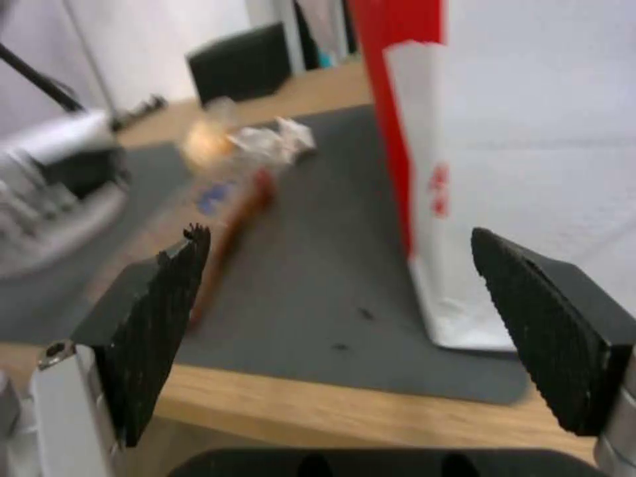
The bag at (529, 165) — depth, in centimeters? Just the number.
14.1
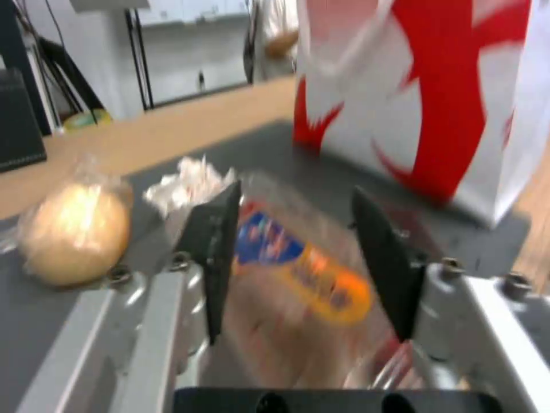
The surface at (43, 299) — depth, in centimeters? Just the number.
22.9
